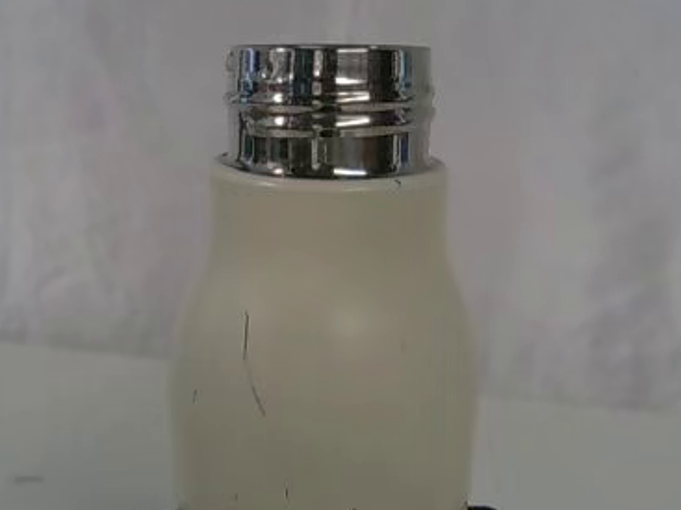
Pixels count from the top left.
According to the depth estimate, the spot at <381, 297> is 14 cm from the camera.
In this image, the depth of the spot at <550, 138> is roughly 50 cm.
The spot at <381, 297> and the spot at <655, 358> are 44 cm apart.
